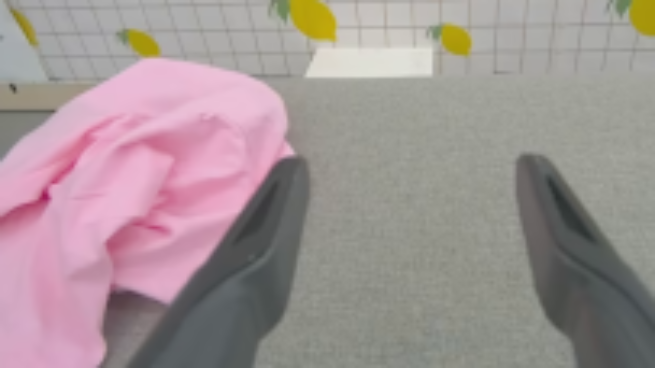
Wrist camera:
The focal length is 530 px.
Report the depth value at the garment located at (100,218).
It's roughly 242 mm from the lens.
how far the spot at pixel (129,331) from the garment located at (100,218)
Approximately 66 mm.
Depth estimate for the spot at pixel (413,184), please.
320 mm or so.
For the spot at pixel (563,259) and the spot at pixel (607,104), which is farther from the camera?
I think the spot at pixel (607,104).
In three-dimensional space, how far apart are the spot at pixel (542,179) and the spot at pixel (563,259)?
Looks like 20 mm.
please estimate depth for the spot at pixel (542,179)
Close to 93 mm.
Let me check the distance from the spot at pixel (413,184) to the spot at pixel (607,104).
About 169 mm, straight-line.
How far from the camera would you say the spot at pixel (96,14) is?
992 mm.
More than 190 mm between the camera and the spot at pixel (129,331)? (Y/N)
Y
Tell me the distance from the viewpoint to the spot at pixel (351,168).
The spot at pixel (351,168) sits about 341 mm away.
